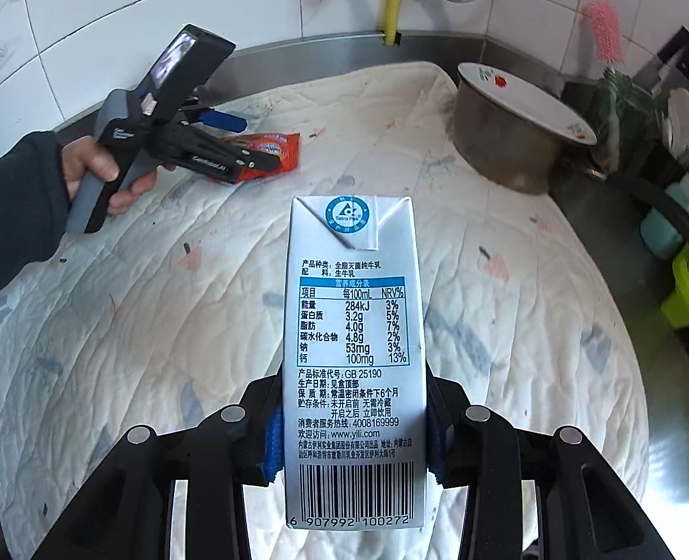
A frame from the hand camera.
Operator: Range to the surface at x=471, y=214? Tell me briefly.
Robot: Approximately 295 mm.
Operator: Distance of the surface at x=572, y=351 relative to the surface at x=113, y=130? Answer in a sentence.
Robot: It's about 383 mm.
Operator: Of the surface at x=264, y=514 and the surface at x=572, y=351, which sits deeper in the scene? Tell me briefly.
Robot: Farther: the surface at x=572, y=351
Operator: Distance between the surface at x=565, y=437 and the surface at x=168, y=180 please
Tell me briefly.
Robot: ~410 mm
Operator: How far does the surface at x=168, y=180 lie from the point of view of this shot? Tell me briefly.
Robot: Maybe 331 mm.
Operator: Taking 20 mm as the threshold, is the surface at x=565, y=437 beyond it from the camera? Return a boolean.
Robot: true
Operator: Which one's nearer, the surface at x=341, y=257 or the surface at x=113, y=130? Answer in a sentence.
Robot: It's the surface at x=341, y=257.
